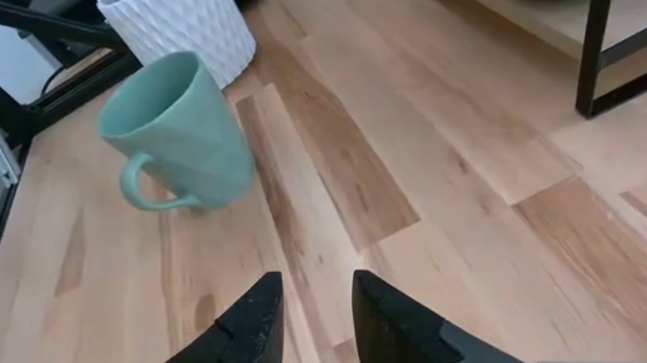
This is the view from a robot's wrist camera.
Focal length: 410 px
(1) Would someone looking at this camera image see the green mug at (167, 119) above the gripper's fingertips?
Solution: yes
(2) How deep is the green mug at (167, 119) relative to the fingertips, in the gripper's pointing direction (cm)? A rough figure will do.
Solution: 17 centimetres
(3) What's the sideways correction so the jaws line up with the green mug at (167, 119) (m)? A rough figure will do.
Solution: left: 0.08 metres
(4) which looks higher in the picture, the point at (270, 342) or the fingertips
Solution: the fingertips
